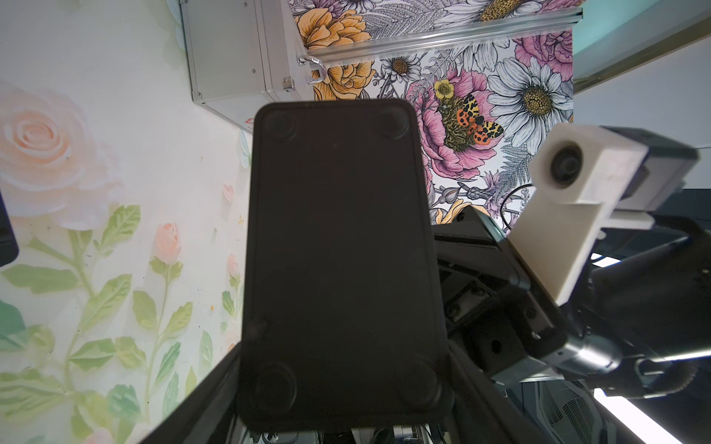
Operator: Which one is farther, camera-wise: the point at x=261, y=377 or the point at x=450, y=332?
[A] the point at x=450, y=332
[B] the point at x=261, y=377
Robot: A
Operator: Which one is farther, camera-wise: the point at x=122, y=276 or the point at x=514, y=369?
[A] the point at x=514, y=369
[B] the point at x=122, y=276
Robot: B
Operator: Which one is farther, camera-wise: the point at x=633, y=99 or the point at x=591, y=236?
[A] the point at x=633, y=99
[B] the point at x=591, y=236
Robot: A
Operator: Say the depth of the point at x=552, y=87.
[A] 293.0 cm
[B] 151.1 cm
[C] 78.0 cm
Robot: C
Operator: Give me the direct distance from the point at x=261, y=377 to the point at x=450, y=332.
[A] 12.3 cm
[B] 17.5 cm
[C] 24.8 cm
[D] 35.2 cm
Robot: A
